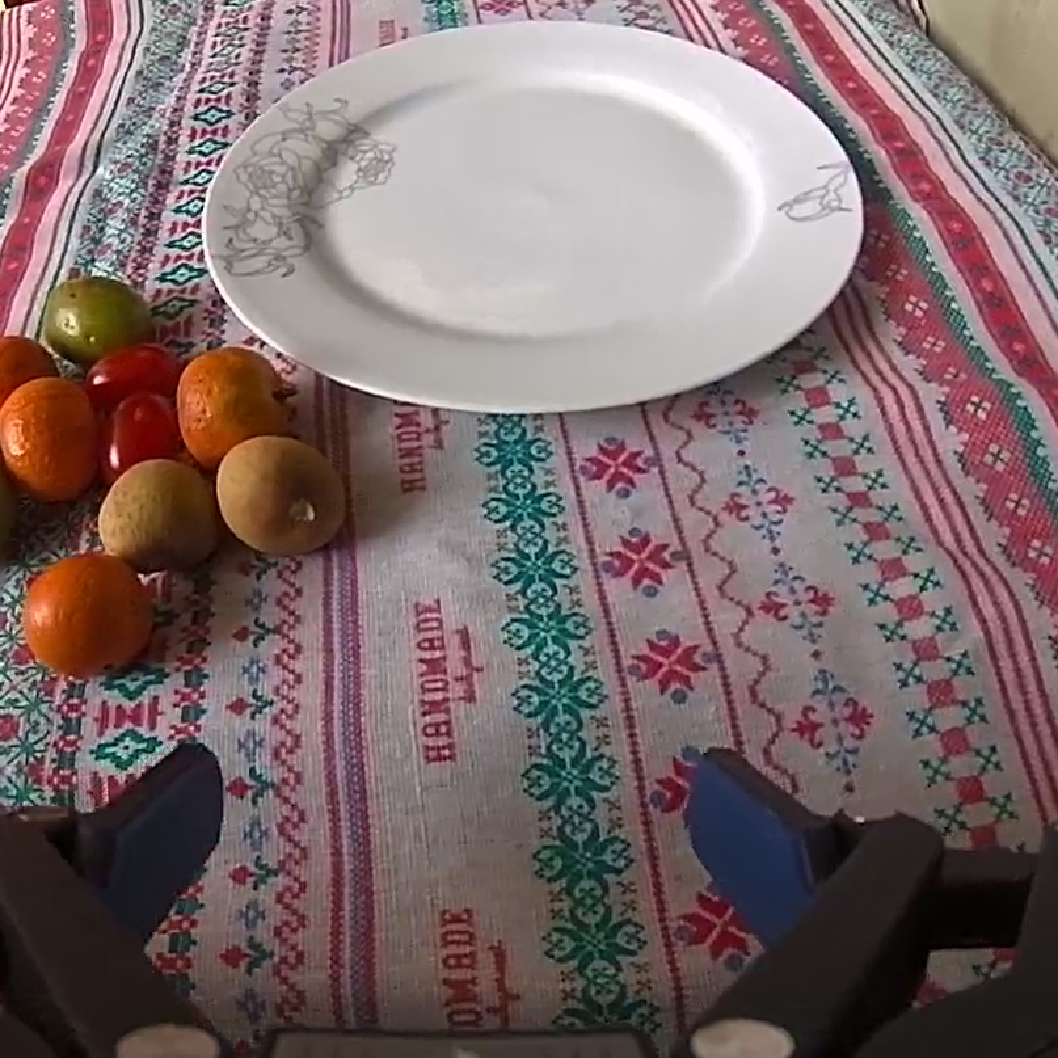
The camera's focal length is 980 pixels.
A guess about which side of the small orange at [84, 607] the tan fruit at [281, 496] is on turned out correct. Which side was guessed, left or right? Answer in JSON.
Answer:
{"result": "right"}
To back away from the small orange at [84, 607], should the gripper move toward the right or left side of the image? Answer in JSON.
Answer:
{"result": "right"}
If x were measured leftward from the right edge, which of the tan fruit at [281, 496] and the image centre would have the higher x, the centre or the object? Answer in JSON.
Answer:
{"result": "the object"}
